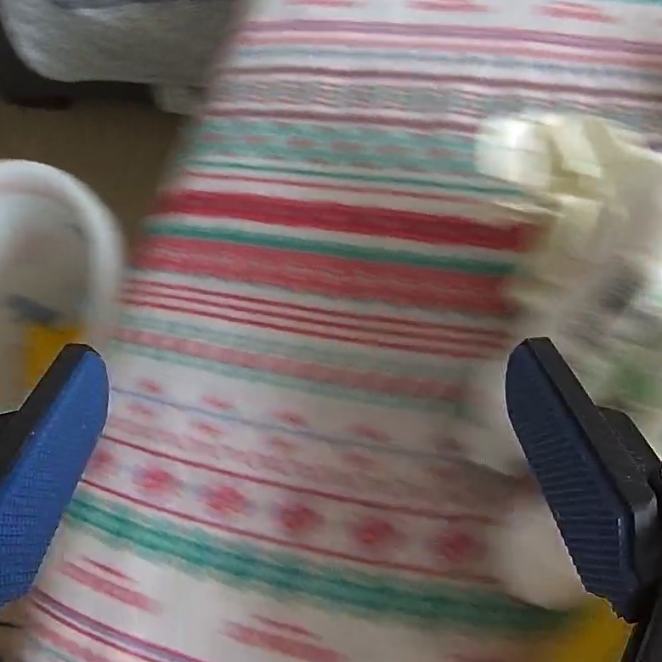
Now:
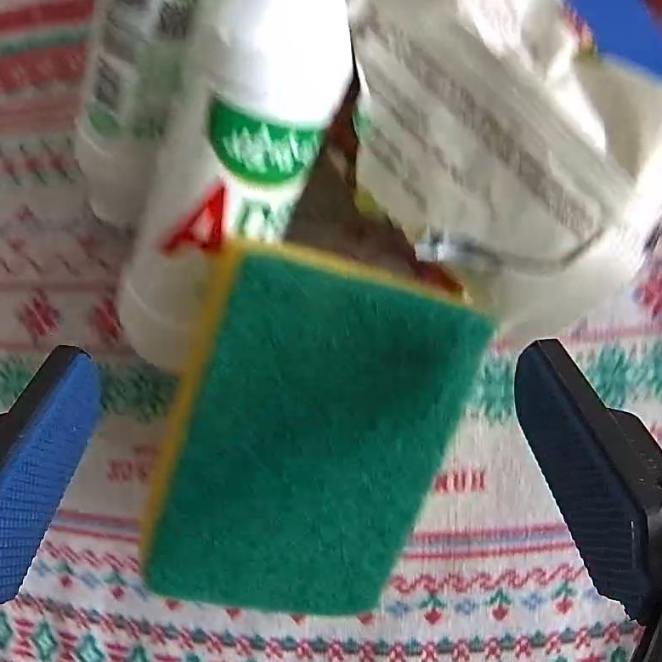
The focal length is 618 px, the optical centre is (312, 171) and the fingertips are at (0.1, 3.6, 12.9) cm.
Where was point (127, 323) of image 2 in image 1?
[514, 566]
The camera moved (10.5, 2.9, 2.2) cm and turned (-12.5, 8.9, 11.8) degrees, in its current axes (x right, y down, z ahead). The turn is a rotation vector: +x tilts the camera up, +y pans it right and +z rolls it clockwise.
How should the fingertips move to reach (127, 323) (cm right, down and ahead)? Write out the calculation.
Same point in image 1: (514, 566)
Lens distortion: too large to triangulate
Estimated depth ≈ 15.0 cm
Right of the camera ≈ -4.8 cm
Down from the camera ≈ 3.9 cm
From the fingertips = (right, down, depth) - fingertips = (-4.8, 3.9, 15.0) - (0.1, 3.6, 12.9) = (-4.9, 0.3, 2.1) cm
Would closing now pinch that exact spot? no
